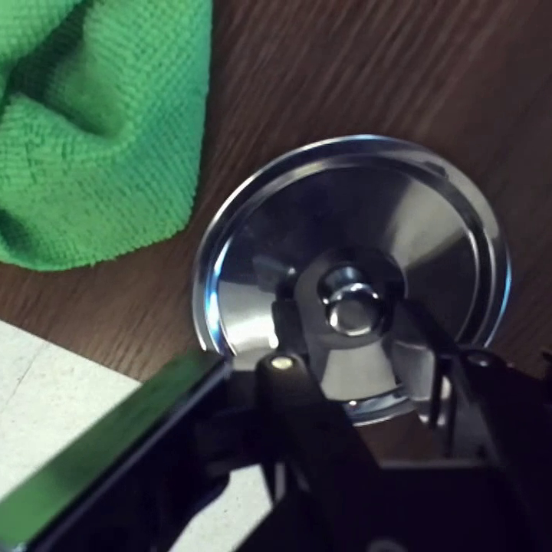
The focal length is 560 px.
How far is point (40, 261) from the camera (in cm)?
16.1
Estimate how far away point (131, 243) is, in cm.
16.3
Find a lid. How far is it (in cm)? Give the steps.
Pixel: (357, 227)
Endpoints: (221, 207), (493, 332)
Size in pixels = sqrt((493 - 221)^2 + (332 - 207)^2) = 299 px
Actual size ≈ 9.5 cm
Distance = focal length * actual size / size in pixels = 560 * 9.5 / 299 = 17.8 cm
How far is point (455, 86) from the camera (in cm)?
15.3
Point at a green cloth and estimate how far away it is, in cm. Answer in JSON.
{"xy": [10, 110], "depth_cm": 13.9}
